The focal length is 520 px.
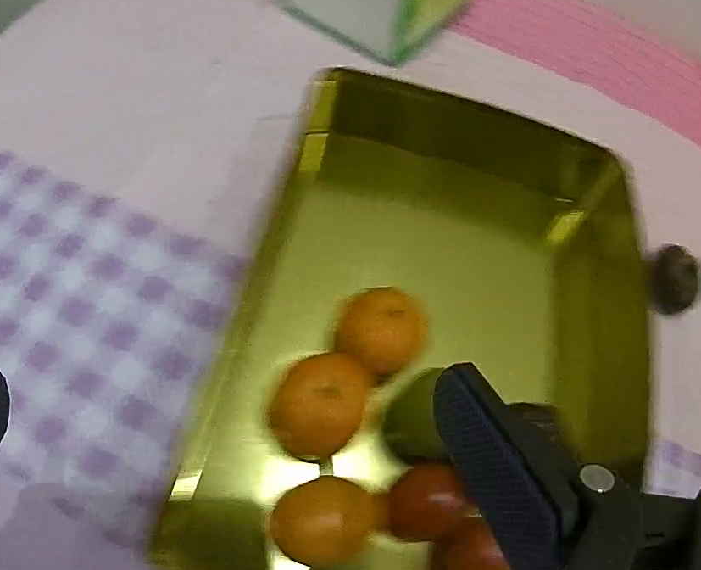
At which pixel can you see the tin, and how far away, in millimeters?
(480, 186), 286 millimeters

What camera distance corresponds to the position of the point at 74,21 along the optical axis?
305 millimetres

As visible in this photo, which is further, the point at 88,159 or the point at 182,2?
the point at 182,2

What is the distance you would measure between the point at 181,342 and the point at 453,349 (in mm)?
123

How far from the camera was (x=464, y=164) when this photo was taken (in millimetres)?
289

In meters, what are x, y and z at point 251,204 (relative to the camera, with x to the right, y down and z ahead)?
(-0.049, -0.040, 0.256)

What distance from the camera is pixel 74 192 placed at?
241mm

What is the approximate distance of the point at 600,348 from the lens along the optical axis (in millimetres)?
248

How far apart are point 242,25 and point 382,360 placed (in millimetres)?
254

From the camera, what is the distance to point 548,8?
0.407 metres

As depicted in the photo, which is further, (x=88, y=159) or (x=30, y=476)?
(x=88, y=159)

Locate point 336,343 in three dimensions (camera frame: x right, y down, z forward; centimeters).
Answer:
(-0.5, 2.4, 21.5)

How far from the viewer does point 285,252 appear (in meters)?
0.245

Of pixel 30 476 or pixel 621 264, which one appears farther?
pixel 621 264

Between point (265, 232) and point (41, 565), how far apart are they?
16.4 centimetres

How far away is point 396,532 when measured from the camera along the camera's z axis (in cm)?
18.8

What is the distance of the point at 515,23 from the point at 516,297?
10.16 inches

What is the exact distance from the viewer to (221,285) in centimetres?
23.3
